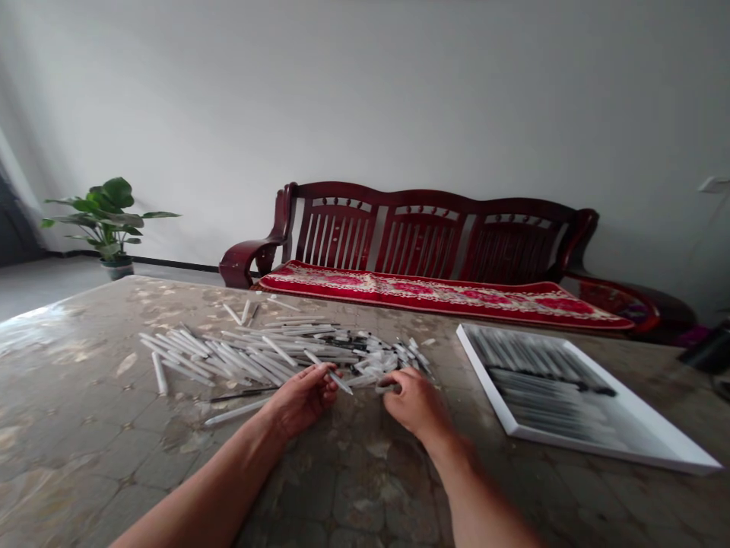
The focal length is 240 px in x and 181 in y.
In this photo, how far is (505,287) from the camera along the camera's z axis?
151.2 centimetres

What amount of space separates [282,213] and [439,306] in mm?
1073

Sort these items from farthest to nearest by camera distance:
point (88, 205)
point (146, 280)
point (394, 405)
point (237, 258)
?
point (88, 205)
point (237, 258)
point (146, 280)
point (394, 405)

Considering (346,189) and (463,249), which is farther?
(463,249)

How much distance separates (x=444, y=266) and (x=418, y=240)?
26.6 cm

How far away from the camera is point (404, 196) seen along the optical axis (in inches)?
54.42

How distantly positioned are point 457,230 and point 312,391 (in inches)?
54.44

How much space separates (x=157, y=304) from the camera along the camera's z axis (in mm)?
565

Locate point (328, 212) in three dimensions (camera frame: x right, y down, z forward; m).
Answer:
(-0.217, -0.483, 1.379)

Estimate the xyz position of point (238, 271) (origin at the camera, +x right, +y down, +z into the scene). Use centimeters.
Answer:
(-52.4, -1.3, 92.8)

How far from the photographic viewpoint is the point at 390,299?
1031 mm

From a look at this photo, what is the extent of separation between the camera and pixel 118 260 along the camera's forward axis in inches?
57.50

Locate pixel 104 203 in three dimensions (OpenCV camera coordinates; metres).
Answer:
(-1.640, -0.593, 1.305)

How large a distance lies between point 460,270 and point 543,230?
0.53 metres

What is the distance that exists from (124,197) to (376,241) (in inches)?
62.97

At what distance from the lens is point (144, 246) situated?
4.899ft

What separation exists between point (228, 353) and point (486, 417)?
18.32 inches

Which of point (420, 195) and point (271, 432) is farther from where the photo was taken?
point (420, 195)

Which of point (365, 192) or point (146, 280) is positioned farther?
point (365, 192)

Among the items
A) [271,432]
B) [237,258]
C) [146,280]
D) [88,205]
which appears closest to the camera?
[271,432]

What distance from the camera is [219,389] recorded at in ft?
1.21

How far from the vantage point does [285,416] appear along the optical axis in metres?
0.30

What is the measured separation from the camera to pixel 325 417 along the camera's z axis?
36.4cm
